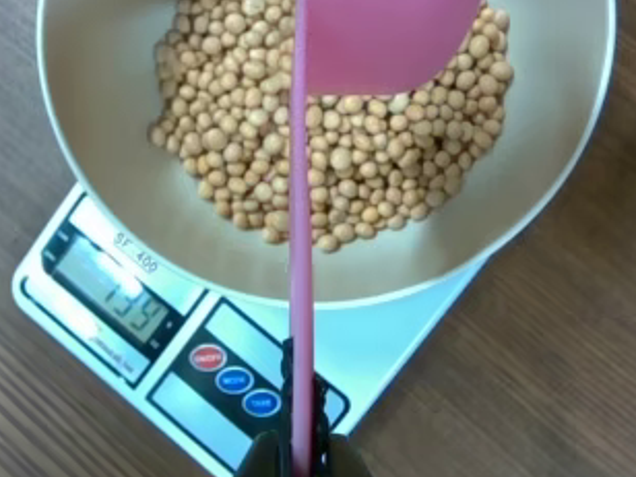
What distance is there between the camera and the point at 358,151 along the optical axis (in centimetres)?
23.7

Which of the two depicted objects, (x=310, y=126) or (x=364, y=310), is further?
(x=364, y=310)

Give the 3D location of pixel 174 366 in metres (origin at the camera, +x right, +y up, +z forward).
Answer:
(-0.059, -0.052, 0.276)

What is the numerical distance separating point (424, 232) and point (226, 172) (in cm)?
7.5

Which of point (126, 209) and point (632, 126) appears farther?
point (632, 126)

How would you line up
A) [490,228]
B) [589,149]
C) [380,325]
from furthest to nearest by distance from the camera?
[589,149] → [380,325] → [490,228]

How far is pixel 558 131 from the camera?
0.200m

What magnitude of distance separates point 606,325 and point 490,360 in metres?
0.050

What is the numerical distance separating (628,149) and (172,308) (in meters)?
0.202

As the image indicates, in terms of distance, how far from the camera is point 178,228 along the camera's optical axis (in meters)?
0.222

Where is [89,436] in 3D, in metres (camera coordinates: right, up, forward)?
(-0.100, -0.087, 0.293)

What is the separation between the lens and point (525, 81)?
230 mm

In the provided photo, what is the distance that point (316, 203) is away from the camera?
0.241m

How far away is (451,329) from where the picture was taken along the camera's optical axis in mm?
285

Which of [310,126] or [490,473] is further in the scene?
[490,473]

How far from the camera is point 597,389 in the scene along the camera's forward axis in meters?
0.280

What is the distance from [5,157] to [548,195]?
0.239 m

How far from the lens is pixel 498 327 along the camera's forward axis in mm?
284

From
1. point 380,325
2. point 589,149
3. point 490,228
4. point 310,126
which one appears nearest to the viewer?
point 490,228

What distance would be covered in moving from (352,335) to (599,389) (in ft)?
0.351

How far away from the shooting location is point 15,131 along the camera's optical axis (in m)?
0.303

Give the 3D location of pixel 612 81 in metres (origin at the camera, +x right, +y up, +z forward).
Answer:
(0.126, 0.067, 0.286)

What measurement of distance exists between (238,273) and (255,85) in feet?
0.237
